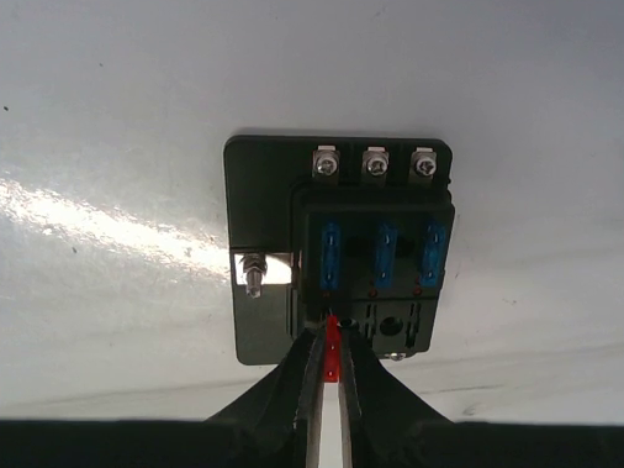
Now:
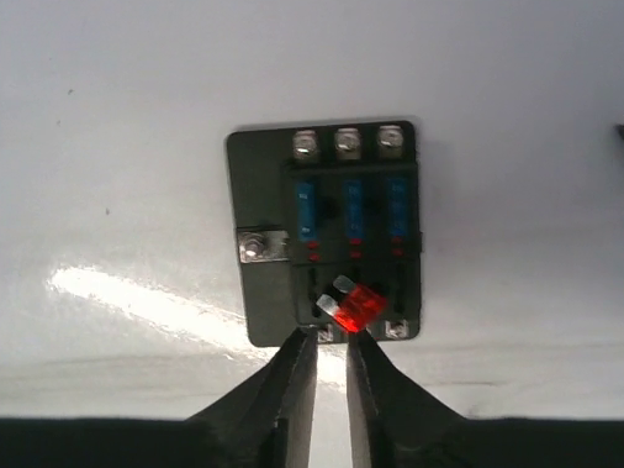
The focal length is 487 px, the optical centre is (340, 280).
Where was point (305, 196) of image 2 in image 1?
[331, 242]
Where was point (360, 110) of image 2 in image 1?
[390, 124]
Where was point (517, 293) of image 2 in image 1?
[524, 310]
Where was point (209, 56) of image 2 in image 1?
[201, 40]
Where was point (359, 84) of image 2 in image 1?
[391, 90]
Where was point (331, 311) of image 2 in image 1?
hidden
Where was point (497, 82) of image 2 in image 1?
[548, 98]
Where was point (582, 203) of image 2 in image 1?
[606, 228]
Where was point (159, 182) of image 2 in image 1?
[136, 192]
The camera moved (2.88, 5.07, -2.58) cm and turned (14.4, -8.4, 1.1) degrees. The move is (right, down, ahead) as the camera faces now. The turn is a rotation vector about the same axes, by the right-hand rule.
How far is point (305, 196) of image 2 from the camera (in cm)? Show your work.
Same point in image 1: (331, 242)
Lens distortion: small
Corrected for the turn = (331, 242) rotated by (-14.4, 8.4, -1.1) degrees = (404, 365)
Shift in y = 365 - 196 = 169 px
Pixels from centre = 365 - 280 = 85 px
Depth = (focal length * move down - pixels from centre * move ahead) / shift = (487 * 5.07 - 85 * (-2.58)) / 169 = (2469.09 - (-219.3)) / 169 = 2688.39 / 169 = 15.9 cm
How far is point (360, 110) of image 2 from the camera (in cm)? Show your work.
Same point in image 1: (390, 124)
Lens distortion: small
Corrected for the turn = (390, 124) rotated by (-14.4, 8.4, -1.1) degrees = (458, 248)
Shift in y = 248 - 110 = 138 px
Pixels from centre = 248 - 280 = -32 px
Depth = (focal length * move down - pixels from centre * move ahead) / shift = (487 * 5.07 - (-32) * (-2.58)) / 138 = (2469.09 - 82.56) / 138 = 2386.53 / 138 = 17.3 cm
